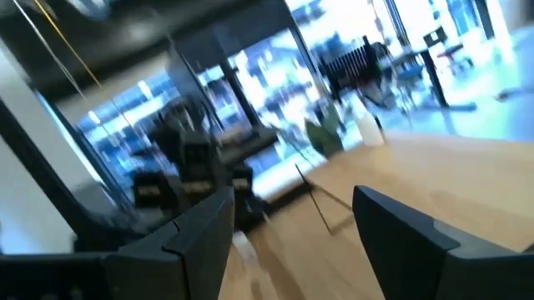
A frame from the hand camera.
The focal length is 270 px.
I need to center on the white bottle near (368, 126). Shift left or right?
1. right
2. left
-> 1
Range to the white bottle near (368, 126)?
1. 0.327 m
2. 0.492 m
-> 2
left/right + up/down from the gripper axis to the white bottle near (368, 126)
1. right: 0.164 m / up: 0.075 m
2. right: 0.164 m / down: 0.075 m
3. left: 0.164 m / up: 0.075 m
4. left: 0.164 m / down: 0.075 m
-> 2
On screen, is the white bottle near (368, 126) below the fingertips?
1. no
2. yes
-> 1
